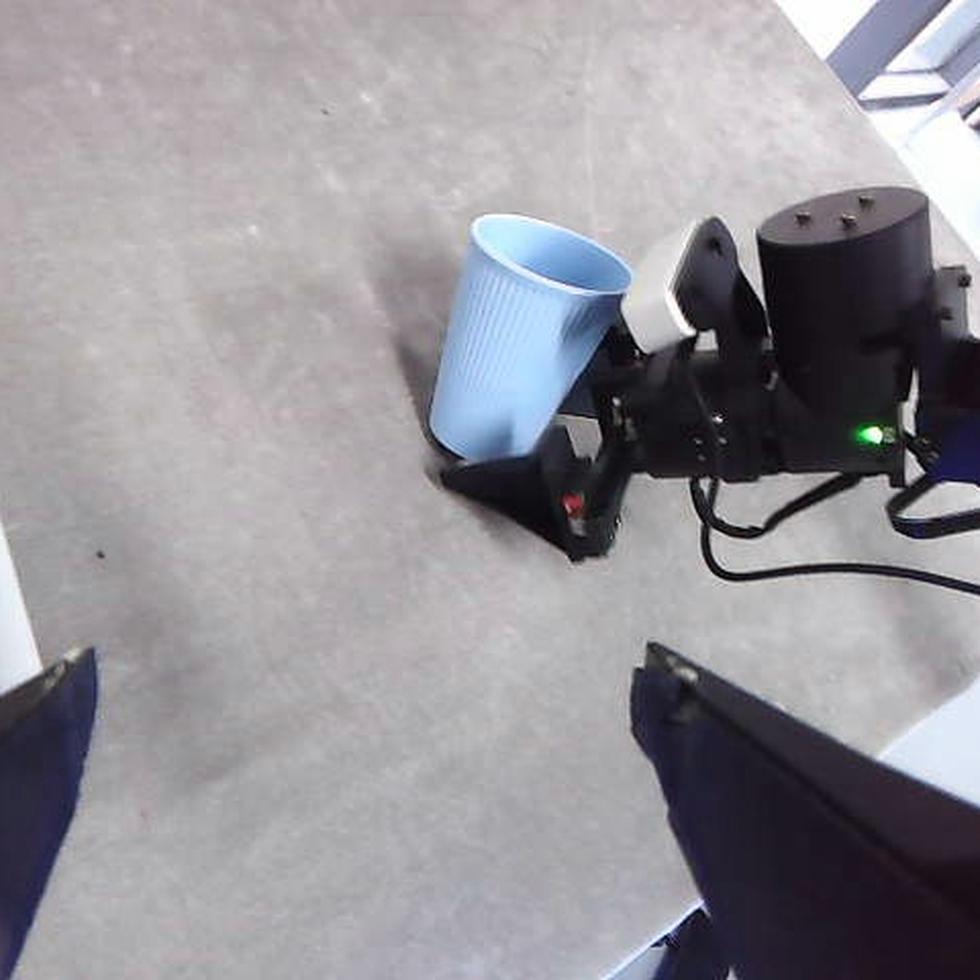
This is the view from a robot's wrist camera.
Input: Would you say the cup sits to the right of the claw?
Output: yep
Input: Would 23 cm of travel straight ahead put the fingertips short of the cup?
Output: yep
